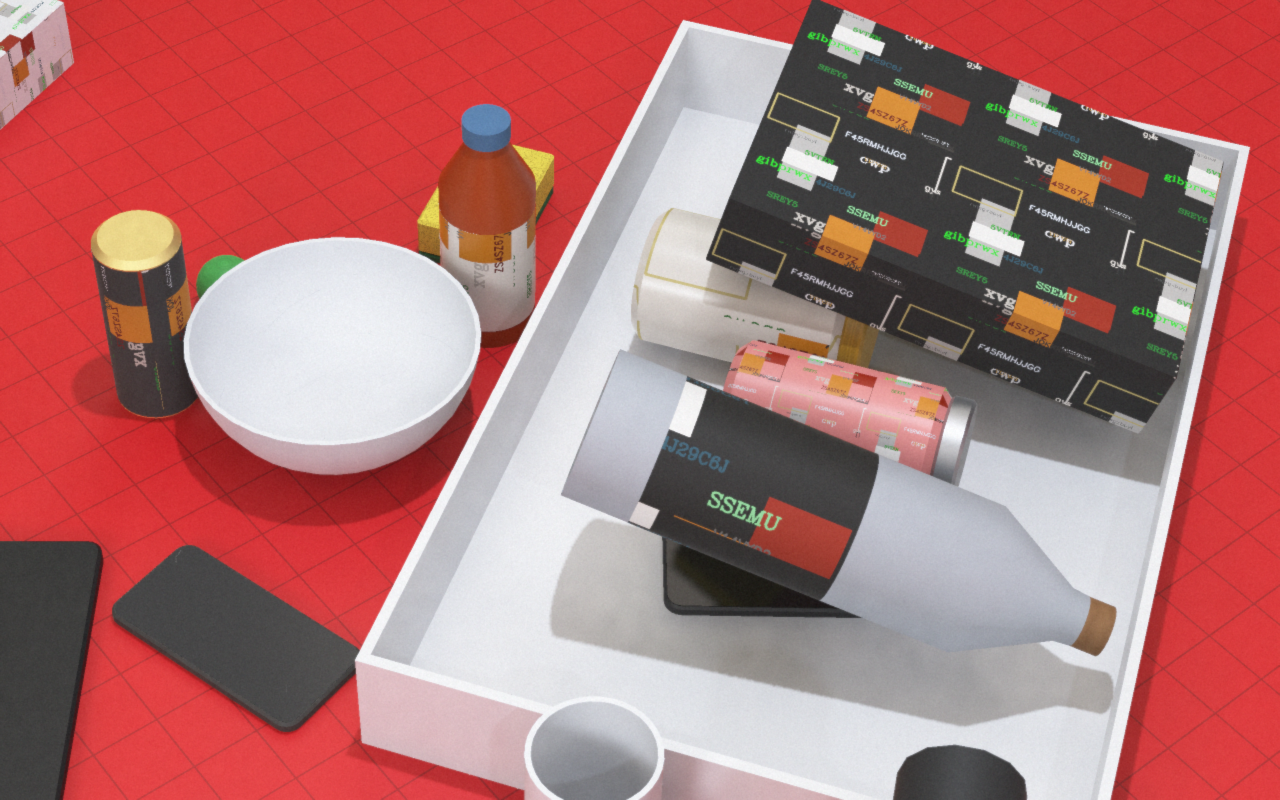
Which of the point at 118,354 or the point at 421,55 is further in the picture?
the point at 421,55

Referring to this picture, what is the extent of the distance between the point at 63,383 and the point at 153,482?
10.7 cm

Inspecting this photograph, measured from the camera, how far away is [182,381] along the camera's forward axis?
1449mm

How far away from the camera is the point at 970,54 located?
175.6 cm

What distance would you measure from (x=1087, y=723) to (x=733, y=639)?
0.679 feet

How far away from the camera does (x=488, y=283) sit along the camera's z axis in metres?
1.479

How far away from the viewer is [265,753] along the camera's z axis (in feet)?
4.245

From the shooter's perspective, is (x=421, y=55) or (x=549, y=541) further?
(x=421, y=55)

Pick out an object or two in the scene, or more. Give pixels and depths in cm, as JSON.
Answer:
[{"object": "bowl", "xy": [333, 353], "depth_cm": 150.1}]

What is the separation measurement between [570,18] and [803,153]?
0.404m

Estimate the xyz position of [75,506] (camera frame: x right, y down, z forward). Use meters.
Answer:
(-0.342, 0.064, 1.413)

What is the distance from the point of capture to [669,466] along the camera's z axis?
1.255 meters

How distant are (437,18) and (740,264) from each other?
45.1cm

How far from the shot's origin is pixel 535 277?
1.568 metres

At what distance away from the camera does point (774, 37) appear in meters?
1.761

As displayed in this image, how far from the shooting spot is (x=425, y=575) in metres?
1.320

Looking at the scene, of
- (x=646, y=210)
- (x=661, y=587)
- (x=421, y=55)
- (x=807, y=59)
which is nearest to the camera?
(x=661, y=587)

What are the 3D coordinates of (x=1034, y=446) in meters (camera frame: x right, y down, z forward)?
(0.249, 0.029, 1.473)
